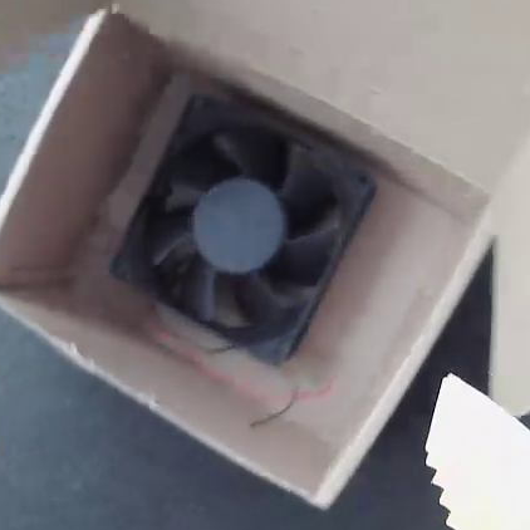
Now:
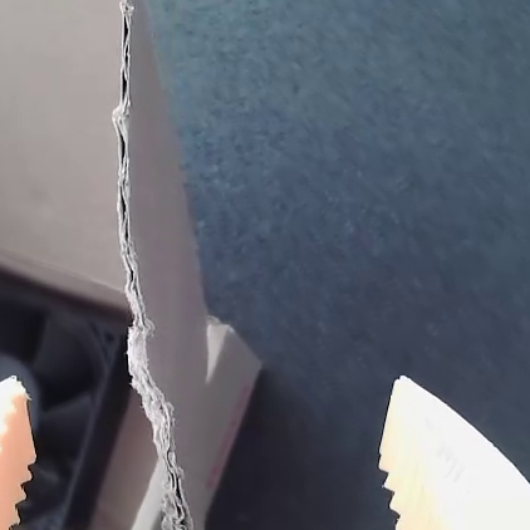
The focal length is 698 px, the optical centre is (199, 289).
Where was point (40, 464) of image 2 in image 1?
[276, 290]
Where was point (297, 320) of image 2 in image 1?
hidden
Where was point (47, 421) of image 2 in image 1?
[288, 247]
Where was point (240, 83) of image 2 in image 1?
out of view
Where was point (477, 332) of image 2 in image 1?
out of view
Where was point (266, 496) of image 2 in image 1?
[460, 342]
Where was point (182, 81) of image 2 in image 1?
out of view
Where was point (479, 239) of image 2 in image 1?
out of view
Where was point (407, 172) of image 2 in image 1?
out of view
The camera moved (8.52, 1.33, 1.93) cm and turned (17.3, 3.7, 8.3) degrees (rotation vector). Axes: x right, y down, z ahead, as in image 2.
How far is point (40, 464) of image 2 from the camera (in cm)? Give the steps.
In image 1: (276, 290)
Lens distortion: too large to triangulate
Estimated depth: about 27.0 cm
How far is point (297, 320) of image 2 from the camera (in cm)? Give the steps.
In image 1: hidden, so can't triangulate
Estimated depth: about 29.2 cm
